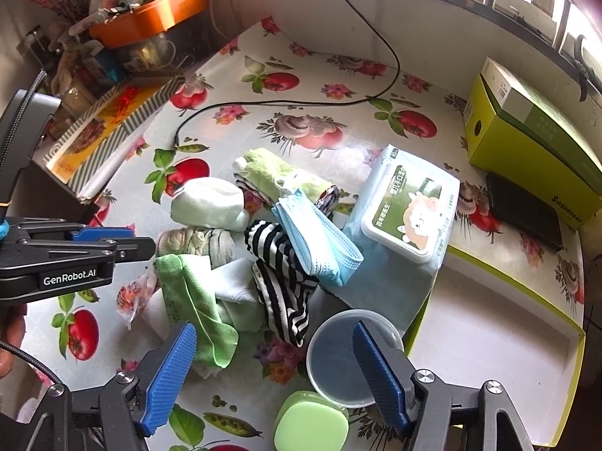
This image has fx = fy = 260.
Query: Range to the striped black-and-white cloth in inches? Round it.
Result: 8
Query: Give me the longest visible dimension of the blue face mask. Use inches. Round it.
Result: 3
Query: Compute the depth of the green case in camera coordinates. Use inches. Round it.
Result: 6
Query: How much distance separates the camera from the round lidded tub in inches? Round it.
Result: 7
